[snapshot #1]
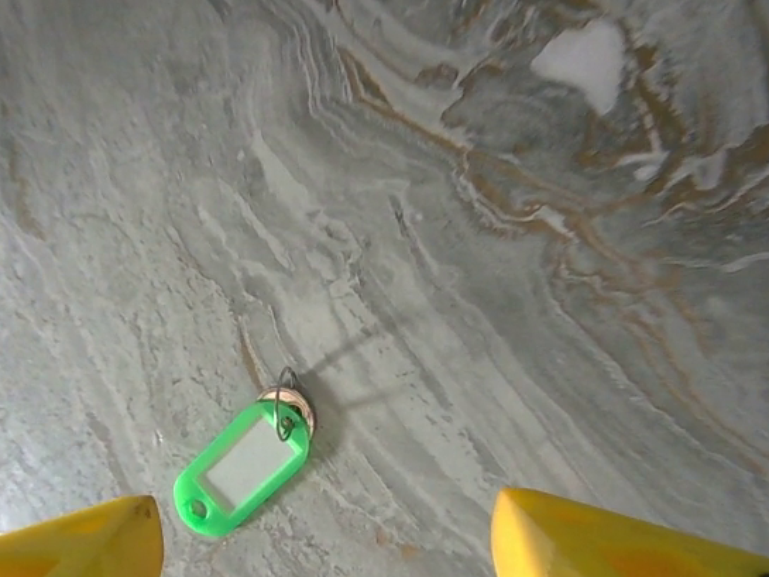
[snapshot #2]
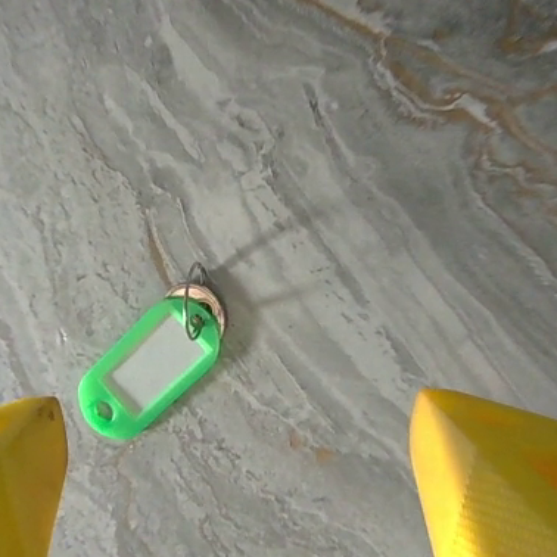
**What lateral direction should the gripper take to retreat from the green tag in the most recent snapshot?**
right

